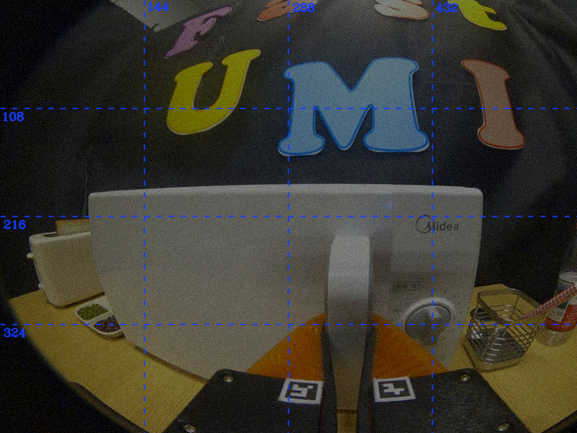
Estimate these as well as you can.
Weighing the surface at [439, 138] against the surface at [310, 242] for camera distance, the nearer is the surface at [310, 242].
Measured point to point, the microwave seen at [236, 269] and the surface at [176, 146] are 60.3 cm apart.
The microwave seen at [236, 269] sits 16.6 cm from the camera.
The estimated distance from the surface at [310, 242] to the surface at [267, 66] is 62.8 cm.
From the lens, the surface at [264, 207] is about 15.9 cm away.
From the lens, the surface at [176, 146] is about 62.4 cm away.
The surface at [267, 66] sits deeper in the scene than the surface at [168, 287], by 36.0 cm.
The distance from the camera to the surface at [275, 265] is 15.8 cm.
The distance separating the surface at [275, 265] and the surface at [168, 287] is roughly 10.7 cm.
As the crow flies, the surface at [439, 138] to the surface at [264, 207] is 45.8 cm.
